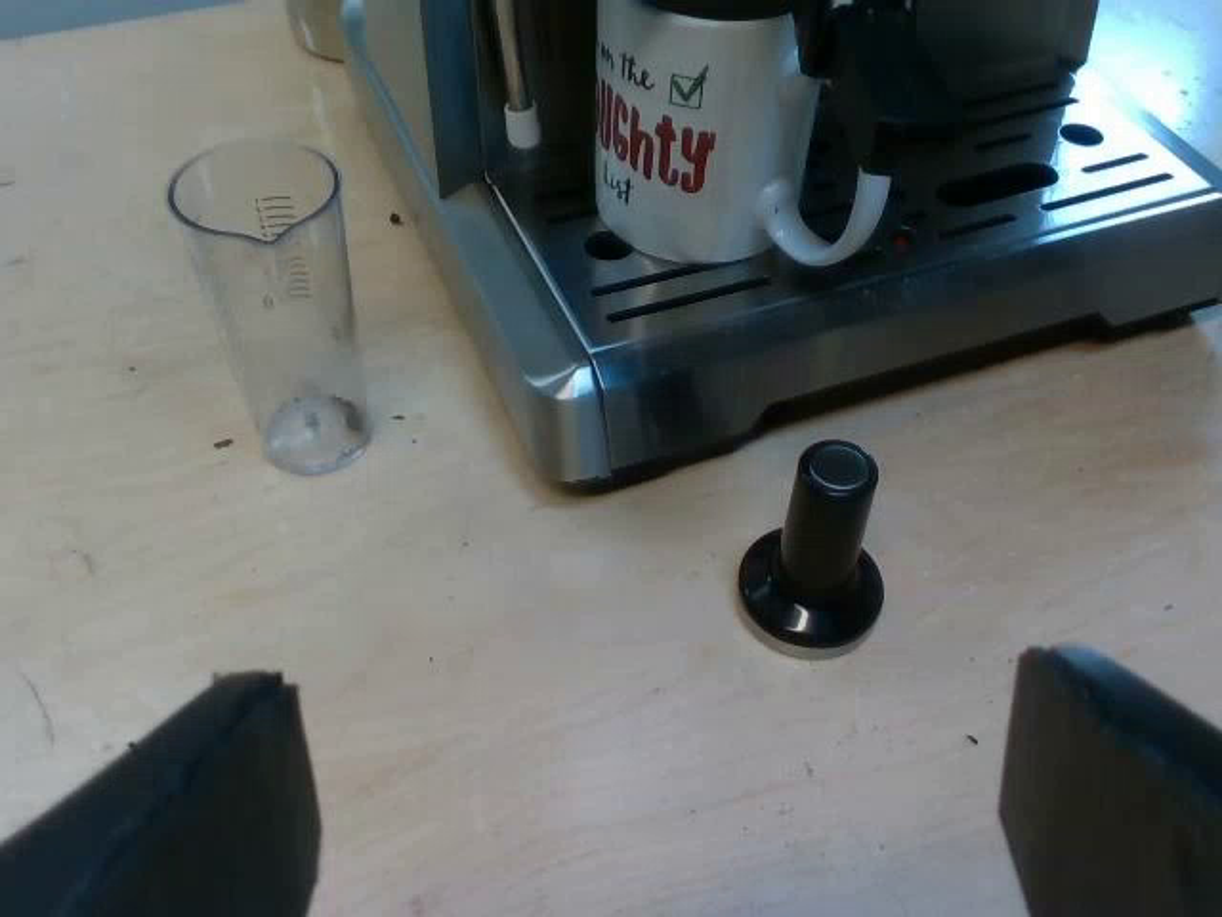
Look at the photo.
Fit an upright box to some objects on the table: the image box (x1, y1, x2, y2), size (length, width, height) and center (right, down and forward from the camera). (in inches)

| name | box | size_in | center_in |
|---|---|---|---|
| black coffee tamper | [739, 441, 884, 659] | [1.8, 1.5, 2.7] | [2.6, 1.2, 14.6] |

